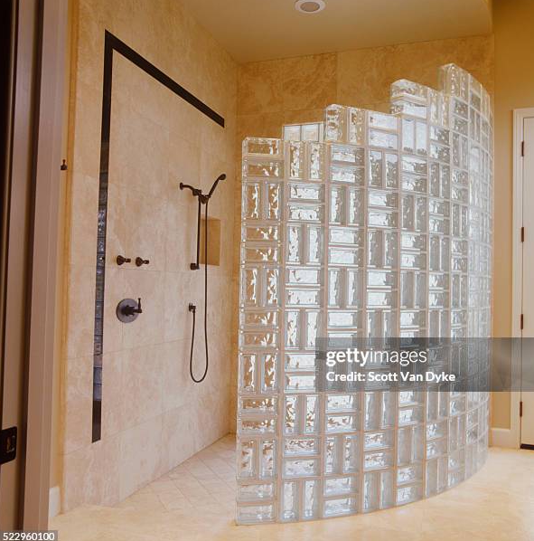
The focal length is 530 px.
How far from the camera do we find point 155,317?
3201mm

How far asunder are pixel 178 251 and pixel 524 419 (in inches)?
108

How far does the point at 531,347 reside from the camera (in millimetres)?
3824

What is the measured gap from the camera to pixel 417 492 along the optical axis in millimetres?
2825

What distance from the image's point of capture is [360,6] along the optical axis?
3523 mm

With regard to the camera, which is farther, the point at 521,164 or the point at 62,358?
the point at 521,164

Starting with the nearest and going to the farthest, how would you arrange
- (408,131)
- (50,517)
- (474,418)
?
(50,517) → (408,131) → (474,418)

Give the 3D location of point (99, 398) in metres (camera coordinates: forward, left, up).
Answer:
(2.70, 0.85, -0.65)

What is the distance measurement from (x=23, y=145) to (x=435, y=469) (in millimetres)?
2774

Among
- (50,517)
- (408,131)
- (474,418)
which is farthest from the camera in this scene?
(474,418)

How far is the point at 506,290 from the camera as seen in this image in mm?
3874

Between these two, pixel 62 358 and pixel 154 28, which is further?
pixel 154 28

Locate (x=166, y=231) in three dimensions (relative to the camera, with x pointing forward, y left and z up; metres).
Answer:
(3.30, 0.62, 0.24)

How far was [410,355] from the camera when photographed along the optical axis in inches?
111

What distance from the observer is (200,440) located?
3.80 metres

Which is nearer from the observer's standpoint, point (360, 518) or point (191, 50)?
point (360, 518)

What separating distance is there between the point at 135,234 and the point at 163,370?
883mm

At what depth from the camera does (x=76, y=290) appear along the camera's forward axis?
2538 millimetres

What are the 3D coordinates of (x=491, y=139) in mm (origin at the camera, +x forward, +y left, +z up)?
(3709, -1570, 911)

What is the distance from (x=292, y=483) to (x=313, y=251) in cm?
112

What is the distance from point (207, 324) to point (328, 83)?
2115mm

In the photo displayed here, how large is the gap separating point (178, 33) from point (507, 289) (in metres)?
2.90

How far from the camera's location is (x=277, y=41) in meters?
4.02
